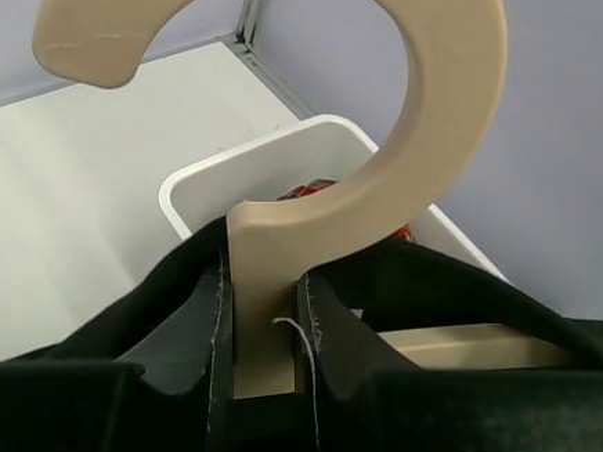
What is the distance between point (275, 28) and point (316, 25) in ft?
0.341

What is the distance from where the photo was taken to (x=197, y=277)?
138 millimetres

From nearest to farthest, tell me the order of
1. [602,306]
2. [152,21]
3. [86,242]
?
[152,21]
[86,242]
[602,306]

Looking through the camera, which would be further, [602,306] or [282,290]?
[602,306]

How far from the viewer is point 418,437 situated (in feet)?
0.135

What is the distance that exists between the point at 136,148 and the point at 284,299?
2.274ft

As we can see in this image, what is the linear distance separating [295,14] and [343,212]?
0.879 meters

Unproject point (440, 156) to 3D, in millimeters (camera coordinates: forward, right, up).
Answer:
(103, 26, 13)

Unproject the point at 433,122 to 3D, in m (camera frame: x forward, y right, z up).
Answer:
(0.097, 0.024, 0.019)

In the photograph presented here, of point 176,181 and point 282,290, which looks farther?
point 176,181

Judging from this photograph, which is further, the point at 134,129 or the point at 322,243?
the point at 134,129

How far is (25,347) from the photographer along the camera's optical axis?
1.872ft

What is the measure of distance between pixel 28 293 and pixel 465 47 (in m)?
0.626

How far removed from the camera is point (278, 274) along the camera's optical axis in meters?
0.120

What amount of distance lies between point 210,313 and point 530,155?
698mm

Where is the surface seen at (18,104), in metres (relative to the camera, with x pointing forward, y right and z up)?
(0.749, -0.407, 0.175)

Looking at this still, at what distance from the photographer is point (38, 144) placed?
72.0 cm

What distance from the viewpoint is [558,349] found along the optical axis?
0.148 m

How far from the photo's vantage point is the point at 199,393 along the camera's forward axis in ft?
0.212

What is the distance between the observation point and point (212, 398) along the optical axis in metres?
0.077

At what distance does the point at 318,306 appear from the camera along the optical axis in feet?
0.348

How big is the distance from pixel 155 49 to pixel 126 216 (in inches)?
13.51

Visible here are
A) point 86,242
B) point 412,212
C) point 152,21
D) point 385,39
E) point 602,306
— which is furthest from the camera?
point 385,39
